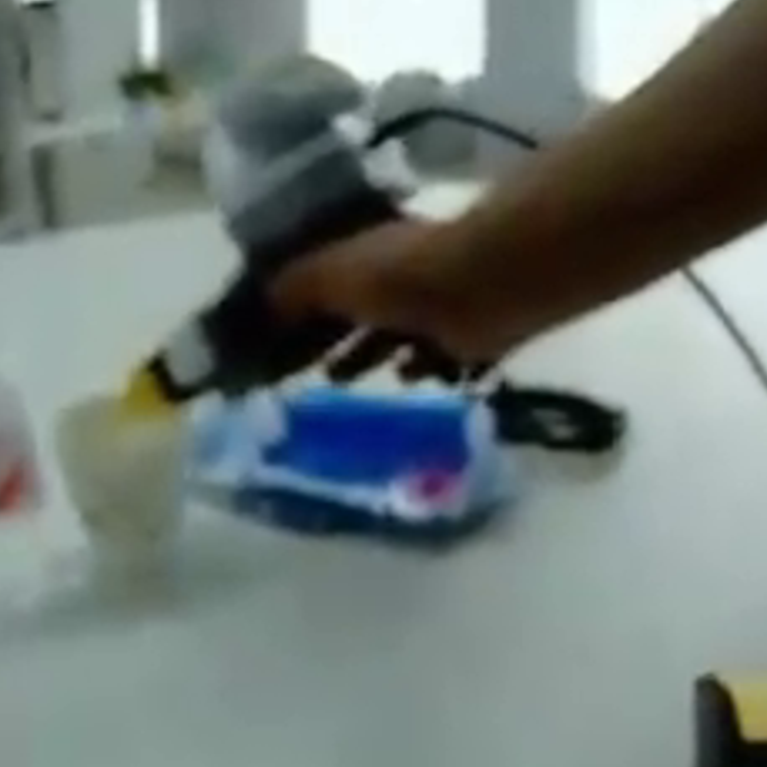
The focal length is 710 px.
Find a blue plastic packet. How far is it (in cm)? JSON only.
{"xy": [410, 467], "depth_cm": 41.9}
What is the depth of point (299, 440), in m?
0.444
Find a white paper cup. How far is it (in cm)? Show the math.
Pixel: (118, 457)
Edge pixels: (65, 484), (182, 491)
Apparent span = sqrt((182 - 65)^2 + (491 - 484)^2) = 117 px
True span: about 5.9 cm
Depth = focal length * true span / apparent span = 710 * 5.9 / 117 = 35.8 cm
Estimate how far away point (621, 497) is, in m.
0.424
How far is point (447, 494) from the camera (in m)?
0.397
